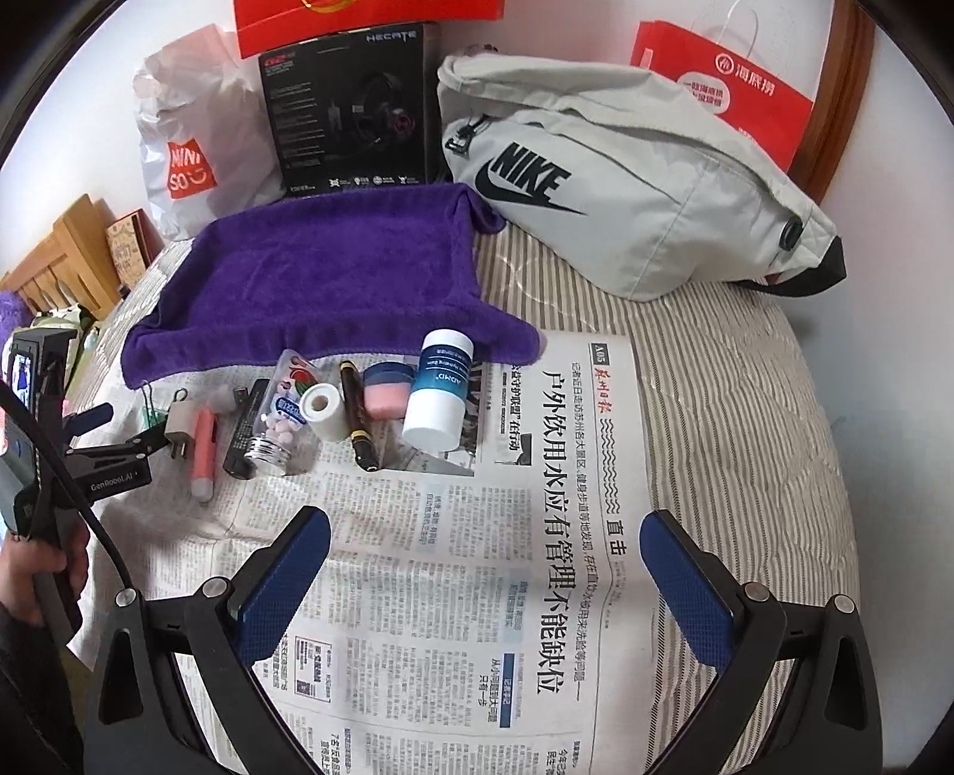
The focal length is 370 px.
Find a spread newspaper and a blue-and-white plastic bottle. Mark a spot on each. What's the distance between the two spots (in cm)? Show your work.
Spread newspaper: at (555, 537), depth ≈ 20.4 cm
Blue-and-white plastic bottle: at (439, 391), depth ≈ 22.3 cm
Offset in the image plane ≈ 11.1 cm
Depth offset = 22.3 − 20.4 = 1.9 cm
Straight-line distance = √(offset in the image plane² + depth offset²) = √(11.1² + 1.9²) = 11.3 cm
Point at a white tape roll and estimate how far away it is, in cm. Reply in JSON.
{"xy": [322, 410], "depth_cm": 22.4}
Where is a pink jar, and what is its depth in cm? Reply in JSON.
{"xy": [388, 398], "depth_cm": 23.8}
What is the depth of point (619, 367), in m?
0.264
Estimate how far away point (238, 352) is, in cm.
25.4
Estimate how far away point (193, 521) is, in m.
0.190
